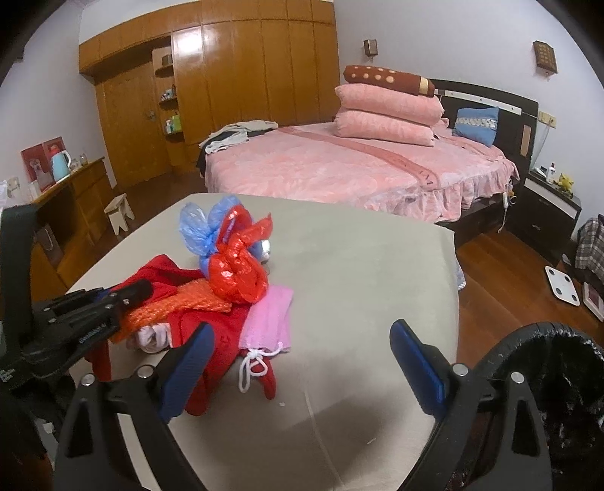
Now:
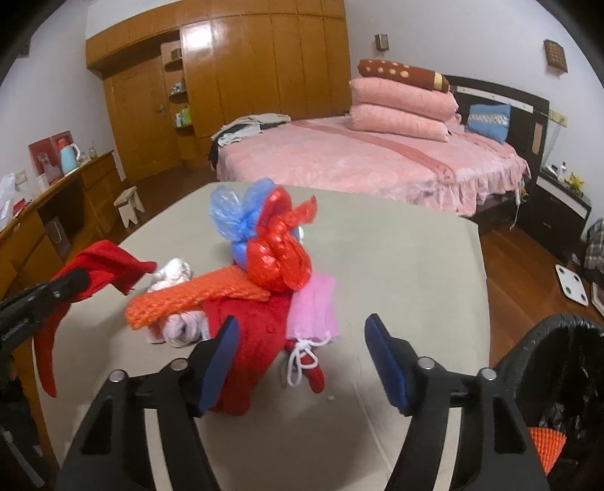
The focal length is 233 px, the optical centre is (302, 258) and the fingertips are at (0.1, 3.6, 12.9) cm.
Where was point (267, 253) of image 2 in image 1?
[225, 268]
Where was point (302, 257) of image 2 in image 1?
[258, 272]
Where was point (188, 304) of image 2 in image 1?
[156, 316]
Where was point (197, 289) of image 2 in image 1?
[164, 303]
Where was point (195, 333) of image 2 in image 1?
[164, 341]
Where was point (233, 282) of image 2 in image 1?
[196, 295]
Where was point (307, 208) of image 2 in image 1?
[262, 225]
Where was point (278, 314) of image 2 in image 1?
[234, 325]
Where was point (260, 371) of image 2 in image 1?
[216, 378]
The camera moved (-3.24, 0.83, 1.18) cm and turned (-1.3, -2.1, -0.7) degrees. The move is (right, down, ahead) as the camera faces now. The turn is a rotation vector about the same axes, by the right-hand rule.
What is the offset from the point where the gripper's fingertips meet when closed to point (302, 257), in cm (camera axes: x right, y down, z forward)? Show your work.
In image 1: (258, 272)
Lens distortion: small
With the camera's turn undone = (258, 272) rotated by (1.3, 2.1, 0.7) degrees = (267, 266)
Disparity in x = 267 - 302 = -35 px
Pixels from centre = 267 - 302 = -35 px
Depth = (focal length * move right - pixels from centre * move ahead) / disparity = (233 * (-3.24) - (-35) * 1.18) / (-35) = (-754.92 - (-41.3)) / (-35) = -713.62 / (-35) = 20.4 cm
Right of the camera = (x - centre x) * depth / focal length = (302 - 302) * 20.4 / 233 = 0.0 cm
Down from the camera = (y - centre y) * depth / focal length = (257 - 258) * 20.4 / 233 = -0.1 cm
From the fingertips = (right, down, depth) - fingertips = (0.0, -0.1, 20.4) - (0.1, 3.6, 12.9) = (-0.1, -3.7, 7.5) cm
Between the fingers? no
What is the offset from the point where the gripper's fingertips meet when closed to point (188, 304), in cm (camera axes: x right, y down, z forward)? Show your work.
In image 1: (156, 316)
Lens distortion: too large to triangulate
Estimated depth ~ 16.1 cm
Right of the camera ~ -8.8 cm
Down from the camera ~ 3.6 cm
From the fingertips = (right, down, depth) - fingertips = (-8.8, 3.6, 16.1) - (0.1, 3.6, 12.9) = (-8.9, 0.0, 3.2) cm
Between the fingers? no
